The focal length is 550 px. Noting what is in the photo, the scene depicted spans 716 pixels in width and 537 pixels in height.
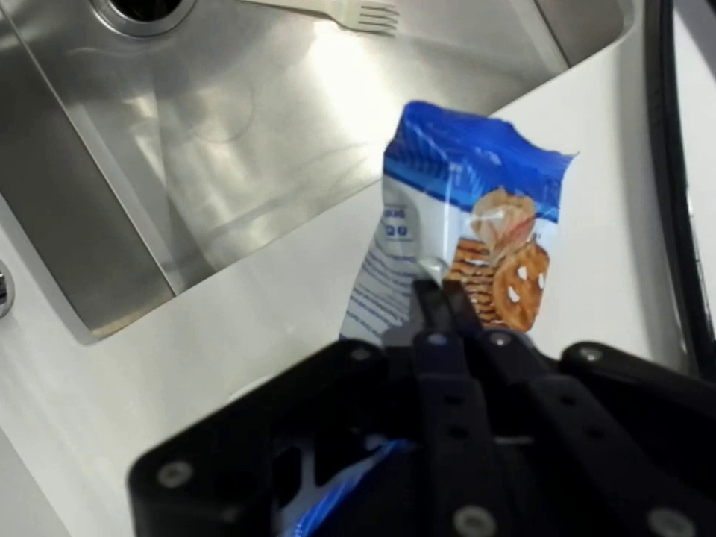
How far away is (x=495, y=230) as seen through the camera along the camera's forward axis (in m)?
0.17

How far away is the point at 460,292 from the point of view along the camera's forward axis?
159mm

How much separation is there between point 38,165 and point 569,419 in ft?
1.60

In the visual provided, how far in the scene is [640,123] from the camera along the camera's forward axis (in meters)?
0.32

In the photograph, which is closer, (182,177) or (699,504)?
(699,504)

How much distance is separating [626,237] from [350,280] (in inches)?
6.53

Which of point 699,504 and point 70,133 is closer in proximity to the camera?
point 699,504

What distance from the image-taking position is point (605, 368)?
118mm

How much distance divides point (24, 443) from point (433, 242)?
0.39 metres

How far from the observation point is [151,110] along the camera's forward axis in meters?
0.53

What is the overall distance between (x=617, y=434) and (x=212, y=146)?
1.637 ft

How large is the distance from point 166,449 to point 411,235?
10.2 centimetres

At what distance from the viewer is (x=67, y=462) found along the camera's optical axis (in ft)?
1.32

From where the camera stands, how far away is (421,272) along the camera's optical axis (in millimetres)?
169

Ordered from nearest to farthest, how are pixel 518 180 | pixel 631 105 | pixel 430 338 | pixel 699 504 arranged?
pixel 699 504
pixel 430 338
pixel 518 180
pixel 631 105

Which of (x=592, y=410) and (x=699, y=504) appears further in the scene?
(x=592, y=410)

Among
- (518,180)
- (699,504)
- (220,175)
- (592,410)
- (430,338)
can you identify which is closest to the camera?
(699,504)

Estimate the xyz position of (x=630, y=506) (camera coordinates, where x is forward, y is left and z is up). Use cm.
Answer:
(7.3, -3.6, -3.1)

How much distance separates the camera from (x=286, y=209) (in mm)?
528

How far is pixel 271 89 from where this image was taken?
51.9 centimetres

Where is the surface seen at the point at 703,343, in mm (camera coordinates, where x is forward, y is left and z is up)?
(308, -189, -41)

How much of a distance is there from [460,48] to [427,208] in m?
0.38

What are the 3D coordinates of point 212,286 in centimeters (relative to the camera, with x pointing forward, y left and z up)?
(36.8, 9.9, -1.2)
